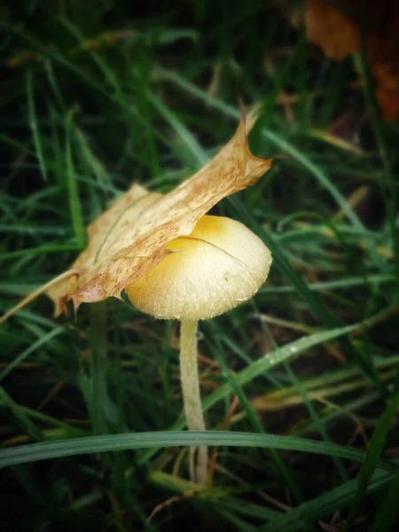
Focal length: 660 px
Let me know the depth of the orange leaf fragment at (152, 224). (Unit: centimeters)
about 15.4 cm
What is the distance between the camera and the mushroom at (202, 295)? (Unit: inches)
about 5.6 in
